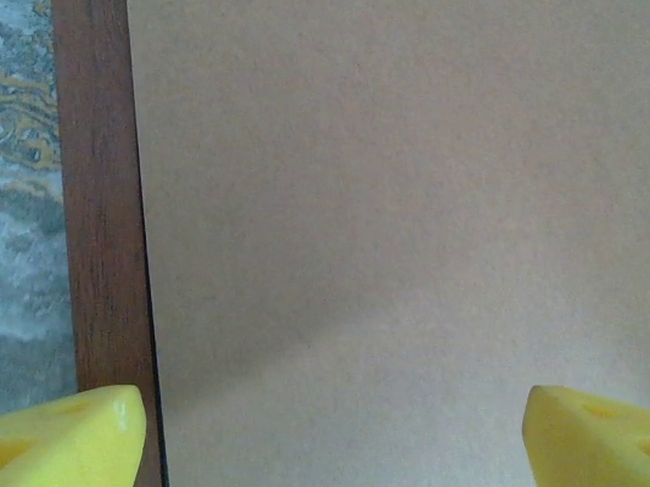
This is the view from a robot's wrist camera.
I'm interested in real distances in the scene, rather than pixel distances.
| Euclidean point (x=16, y=139)–point (x=34, y=180) | 1.0 cm |
| point (x=399, y=335) distance to camera | 13.8 cm |
| point (x=251, y=61) distance from lens | 12.5 cm |
| point (x=251, y=61) ↔ point (x=208, y=431) distance | 9.5 cm |
| lens-to-point (x=34, y=180) distance | 10.8 cm |
| point (x=40, y=261) distance from point (x=515, y=451) | 14.4 cm |
